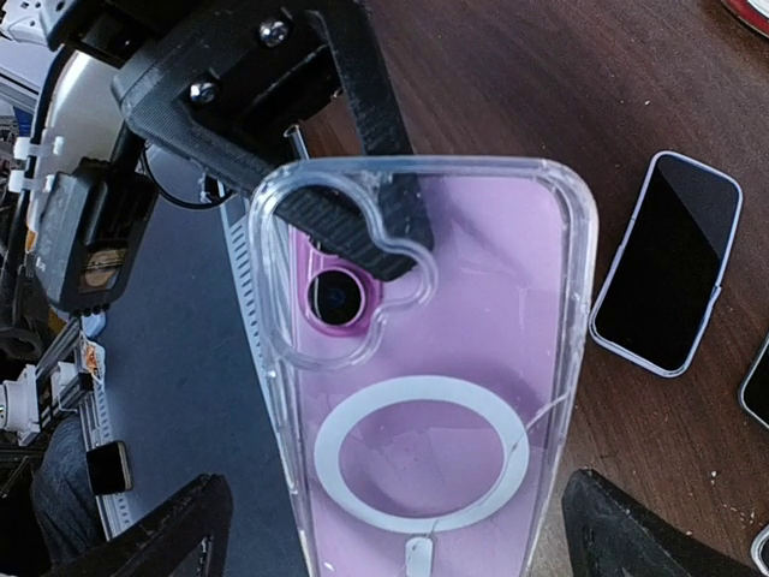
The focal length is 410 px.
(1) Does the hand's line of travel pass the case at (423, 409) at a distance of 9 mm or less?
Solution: No
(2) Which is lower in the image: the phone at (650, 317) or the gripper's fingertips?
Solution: The gripper's fingertips
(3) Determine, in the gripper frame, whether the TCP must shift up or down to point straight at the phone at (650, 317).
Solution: Down
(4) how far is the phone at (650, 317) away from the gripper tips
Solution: Roughly 216 mm
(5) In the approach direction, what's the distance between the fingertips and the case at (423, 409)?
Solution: Roughly 16 mm
